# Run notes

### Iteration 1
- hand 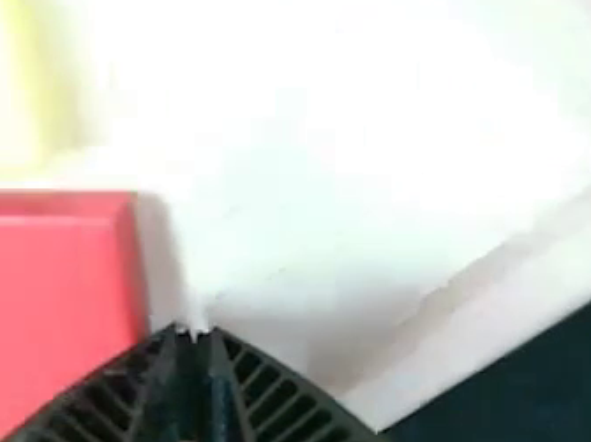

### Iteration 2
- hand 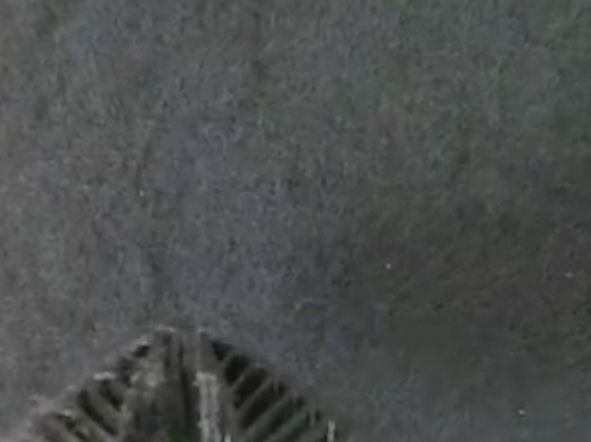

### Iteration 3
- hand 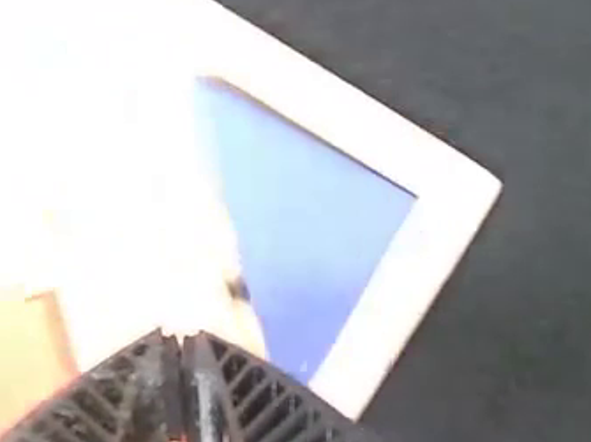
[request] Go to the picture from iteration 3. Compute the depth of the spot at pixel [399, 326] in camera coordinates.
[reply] Around 156 millimeters.
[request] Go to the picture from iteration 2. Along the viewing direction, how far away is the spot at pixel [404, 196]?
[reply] Around 165 millimeters.
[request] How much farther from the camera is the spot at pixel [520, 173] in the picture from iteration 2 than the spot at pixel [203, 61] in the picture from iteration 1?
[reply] 64 millimeters.
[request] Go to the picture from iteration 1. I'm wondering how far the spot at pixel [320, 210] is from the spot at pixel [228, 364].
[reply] Around 26 millimeters.
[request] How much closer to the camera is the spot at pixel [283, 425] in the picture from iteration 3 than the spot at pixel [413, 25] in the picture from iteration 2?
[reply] 58 millimeters.
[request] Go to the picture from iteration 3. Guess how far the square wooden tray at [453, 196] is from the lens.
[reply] Around 154 millimeters.
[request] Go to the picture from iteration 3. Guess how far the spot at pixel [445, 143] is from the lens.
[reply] Around 158 millimeters.
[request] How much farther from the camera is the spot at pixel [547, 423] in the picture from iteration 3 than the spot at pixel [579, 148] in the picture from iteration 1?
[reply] 60 millimeters.
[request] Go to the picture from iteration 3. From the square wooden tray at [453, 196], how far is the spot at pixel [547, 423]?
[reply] Around 53 millimeters.
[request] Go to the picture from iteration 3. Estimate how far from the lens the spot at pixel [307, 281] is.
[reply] Around 156 millimeters.
